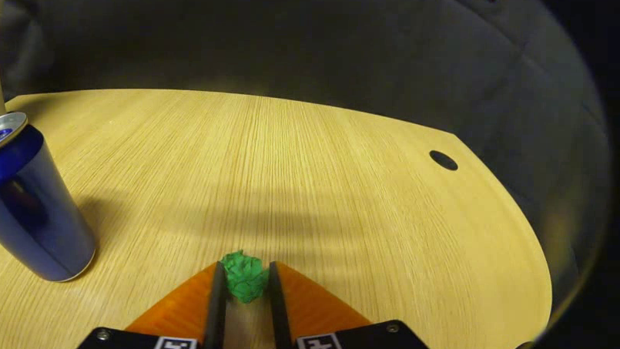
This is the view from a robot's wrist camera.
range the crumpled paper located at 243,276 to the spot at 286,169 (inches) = 5.7
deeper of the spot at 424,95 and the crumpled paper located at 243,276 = spot at 424,95
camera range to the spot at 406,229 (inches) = 8.9
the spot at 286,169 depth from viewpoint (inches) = 10.1
